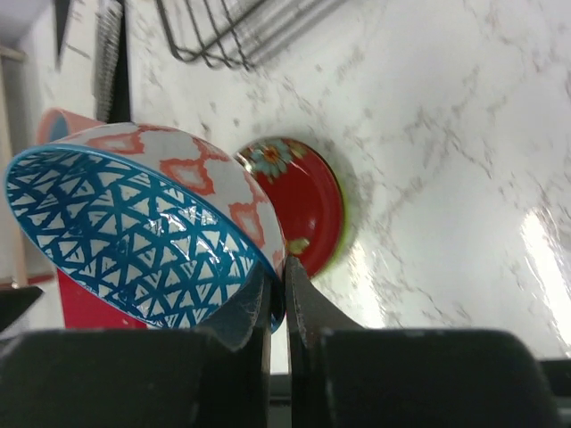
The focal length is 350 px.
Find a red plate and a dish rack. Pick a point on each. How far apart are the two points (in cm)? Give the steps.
Red plate: at (294, 176), depth ≈ 36.3 cm
Dish rack: at (223, 33), depth ≈ 38.5 cm
Gap across the image ≈ 17.9 cm
Depth gap = 38.5 − 36.3 = 2.2 cm
Total distance = √(gap across the image² + depth gap²) = √(17.9² + 2.2²) = 18.0 cm
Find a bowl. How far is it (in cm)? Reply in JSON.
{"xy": [145, 213], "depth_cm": 17.1}
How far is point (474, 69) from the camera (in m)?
0.29
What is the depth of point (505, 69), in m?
0.28
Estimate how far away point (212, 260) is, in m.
0.18
